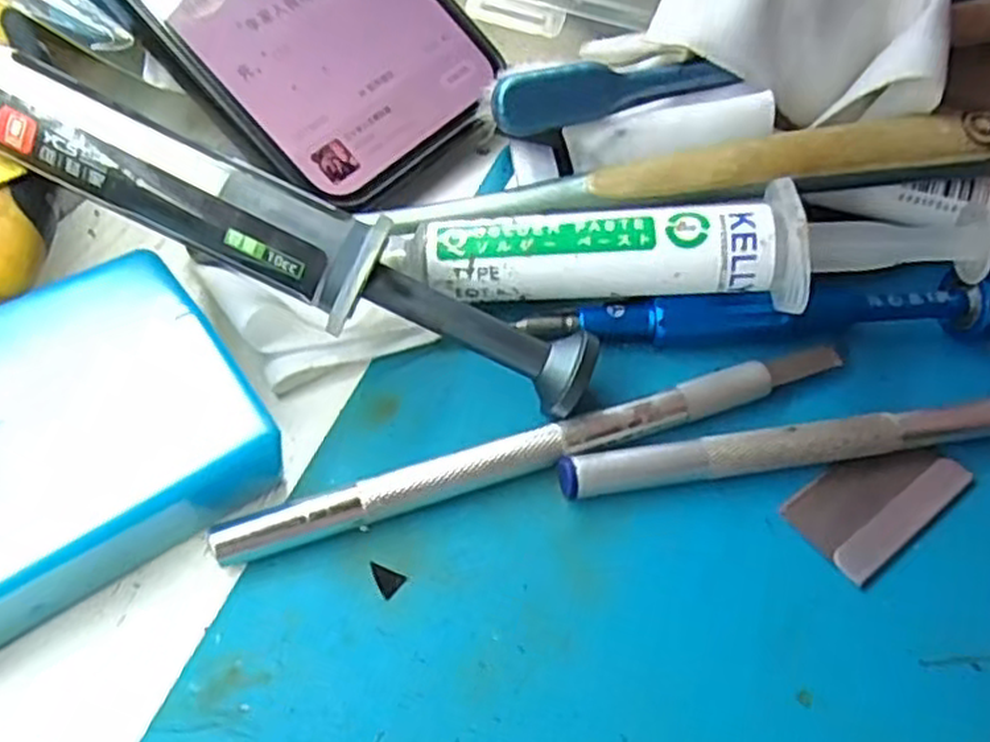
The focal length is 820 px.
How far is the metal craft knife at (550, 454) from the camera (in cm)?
15.7
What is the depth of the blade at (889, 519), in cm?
15.8
